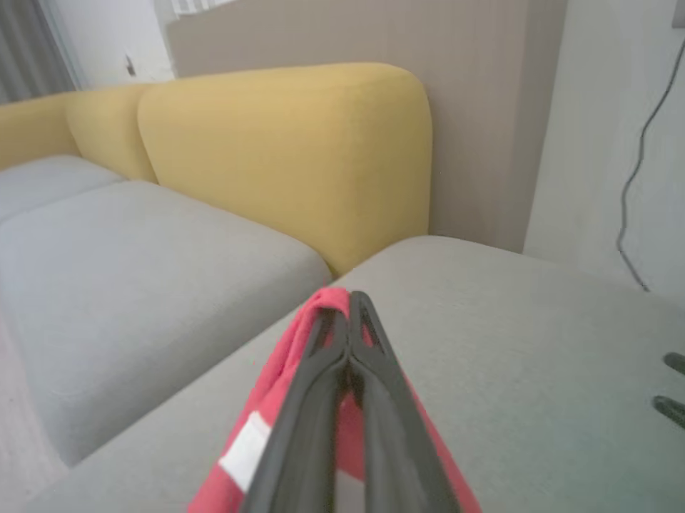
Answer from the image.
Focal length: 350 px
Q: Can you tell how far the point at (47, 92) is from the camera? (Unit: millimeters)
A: About 2789 mm from the camera.
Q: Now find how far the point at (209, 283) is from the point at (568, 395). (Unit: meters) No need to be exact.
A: 0.60 m or so.
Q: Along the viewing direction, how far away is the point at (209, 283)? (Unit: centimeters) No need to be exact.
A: 67 cm or so.
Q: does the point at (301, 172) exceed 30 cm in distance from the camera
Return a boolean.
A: True
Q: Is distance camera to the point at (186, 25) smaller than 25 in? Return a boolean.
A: False
